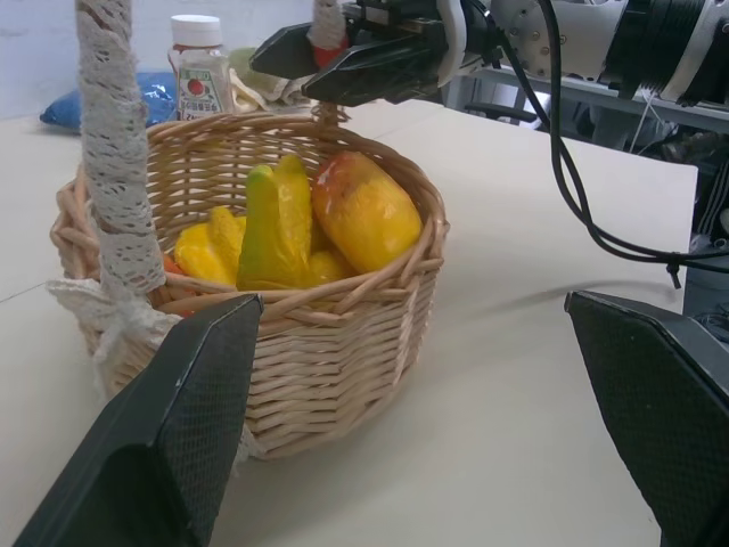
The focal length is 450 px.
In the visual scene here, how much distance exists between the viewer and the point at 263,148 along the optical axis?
31.5 centimetres

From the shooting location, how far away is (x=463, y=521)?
19.7cm

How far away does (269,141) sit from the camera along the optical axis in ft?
1.030

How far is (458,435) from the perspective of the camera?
231 mm

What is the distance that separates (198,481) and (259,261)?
162mm

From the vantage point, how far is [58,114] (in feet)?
1.811

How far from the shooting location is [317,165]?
322 mm

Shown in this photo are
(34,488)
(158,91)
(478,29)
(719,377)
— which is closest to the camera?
(719,377)

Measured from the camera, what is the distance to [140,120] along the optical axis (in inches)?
5.15

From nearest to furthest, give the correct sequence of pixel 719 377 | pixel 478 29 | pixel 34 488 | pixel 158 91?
pixel 719 377 < pixel 34 488 < pixel 478 29 < pixel 158 91

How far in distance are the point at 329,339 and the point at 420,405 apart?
9.2 centimetres

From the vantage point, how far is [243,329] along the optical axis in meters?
0.090

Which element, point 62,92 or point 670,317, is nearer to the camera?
point 670,317

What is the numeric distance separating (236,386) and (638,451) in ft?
0.234

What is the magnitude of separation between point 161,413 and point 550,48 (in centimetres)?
29.7

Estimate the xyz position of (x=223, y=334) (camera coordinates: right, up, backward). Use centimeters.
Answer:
(-2.5, -1.0, -7.9)

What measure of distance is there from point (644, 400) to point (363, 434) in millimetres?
165

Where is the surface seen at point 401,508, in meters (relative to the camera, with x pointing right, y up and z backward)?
(0.016, -0.103, -0.196)

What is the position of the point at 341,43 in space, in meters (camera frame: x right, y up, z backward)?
(-0.014, 0.142, -0.274)

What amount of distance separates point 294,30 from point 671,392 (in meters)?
0.292

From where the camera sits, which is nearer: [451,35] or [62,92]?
[451,35]

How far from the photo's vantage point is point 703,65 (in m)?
0.259

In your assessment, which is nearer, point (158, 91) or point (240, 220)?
point (240, 220)
